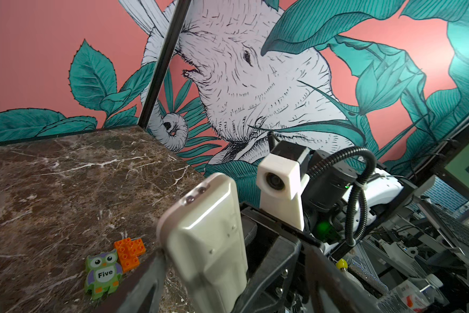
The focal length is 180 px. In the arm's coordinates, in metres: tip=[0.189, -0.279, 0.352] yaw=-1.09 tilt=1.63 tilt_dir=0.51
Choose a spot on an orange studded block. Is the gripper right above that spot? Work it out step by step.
Orange studded block: pixel (131, 248)
Spot straight below the gripper: (216, 281)
Error right in the image ≈ -0.080 m
Error up in the image ≈ 0.212 m
Image right, in the arm's axes = (cos(yaw), sin(yaw)) = (cos(-1.09), sin(-1.09)) = (0.462, -0.887)
Image up, in the arm's axes = (-sin(yaw), cos(yaw)) = (0.887, 0.462)
Move = error right * image right + error up * image up = -0.080 * (0.462, -0.887) + 0.212 * (0.887, 0.462) = (0.151, 0.169) m
New position = tip + move = (0.189, -0.279) + (0.151, 0.169) = (0.340, -0.110) m
Length of the move = sqrt(0.151^2 + 0.169^2) = 0.227 m
Lined up (within 0.02 m)? 0.227 >= 0.02, so no
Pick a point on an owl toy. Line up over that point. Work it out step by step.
Owl toy: pixel (104, 271)
Spot straight below the gripper: (216, 281)
Error right in the image ≈ -0.102 m
Error up in the image ≈ 0.161 m
Image right, in the arm's axes = (cos(yaw), sin(yaw)) = (cos(-1.09), sin(-1.09)) = (0.462, -0.887)
Image up, in the arm's axes = (-sin(yaw), cos(yaw)) = (0.887, 0.462)
Move = error right * image right + error up * image up = -0.102 * (0.462, -0.887) + 0.161 * (0.887, 0.462) = (0.096, 0.165) m
New position = tip + move = (0.189, -0.279) + (0.096, 0.165) = (0.285, -0.114) m
Length of the move = sqrt(0.096^2 + 0.165^2) = 0.191 m
Lined up before the move (within 0.02 m)? 0.191 >= 0.02, so no
